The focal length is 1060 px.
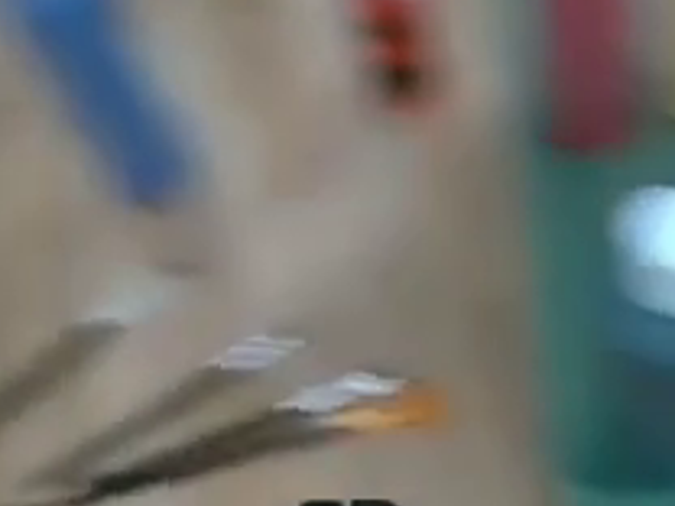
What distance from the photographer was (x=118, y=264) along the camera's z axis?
53.1cm

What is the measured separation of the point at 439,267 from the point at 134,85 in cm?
16.3

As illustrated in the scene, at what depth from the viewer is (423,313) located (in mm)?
478

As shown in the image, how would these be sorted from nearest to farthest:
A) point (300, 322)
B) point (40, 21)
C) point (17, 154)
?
point (40, 21)
point (300, 322)
point (17, 154)

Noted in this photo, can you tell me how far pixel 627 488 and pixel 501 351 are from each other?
115mm

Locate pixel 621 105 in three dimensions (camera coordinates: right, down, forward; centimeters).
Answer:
(12.3, -6.3, 48.1)

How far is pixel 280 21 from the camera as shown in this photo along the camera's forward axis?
0.607 metres

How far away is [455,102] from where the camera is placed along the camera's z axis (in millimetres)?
546

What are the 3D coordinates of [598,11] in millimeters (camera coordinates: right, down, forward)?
(102, -94, 435)

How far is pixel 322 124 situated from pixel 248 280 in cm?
9.9

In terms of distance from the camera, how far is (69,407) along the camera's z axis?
48.7 centimetres

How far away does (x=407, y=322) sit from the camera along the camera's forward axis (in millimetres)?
477

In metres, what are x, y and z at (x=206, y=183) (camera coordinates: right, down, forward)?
(-0.069, -0.035, 0.550)

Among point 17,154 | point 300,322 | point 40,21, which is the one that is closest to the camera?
point 40,21

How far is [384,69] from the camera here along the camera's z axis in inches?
20.66

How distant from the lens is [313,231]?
0.518 metres

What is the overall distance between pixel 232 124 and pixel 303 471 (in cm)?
20.9

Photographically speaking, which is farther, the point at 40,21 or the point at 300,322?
the point at 300,322

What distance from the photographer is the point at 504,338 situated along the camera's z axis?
18.20 inches

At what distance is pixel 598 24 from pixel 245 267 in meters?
0.192

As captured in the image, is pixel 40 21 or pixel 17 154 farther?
pixel 17 154

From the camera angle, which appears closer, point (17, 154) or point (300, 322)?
point (300, 322)
